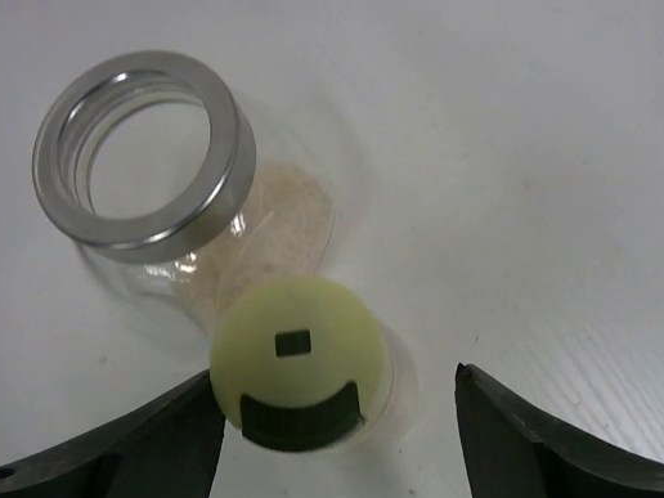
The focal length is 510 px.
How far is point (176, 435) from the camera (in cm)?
10.8
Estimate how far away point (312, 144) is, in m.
0.265
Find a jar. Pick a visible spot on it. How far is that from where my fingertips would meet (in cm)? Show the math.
Where the fingertips would meet: pixel (341, 378), depth ≈ 14.9 cm
Jar: pixel (237, 215), depth ≈ 16.8 cm
Forward = object depth - fingertip depth = 16.8 - 14.9 = 1.9 cm
Right of the fingertips ≈ -3.5 cm
Down from the fingertips ≈ -5.1 cm
Total distance = √(forward² + right² + down²) = √(1.9² + (-3.5)² + (-5.1)²) = 6.5 cm
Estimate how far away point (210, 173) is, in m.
0.150
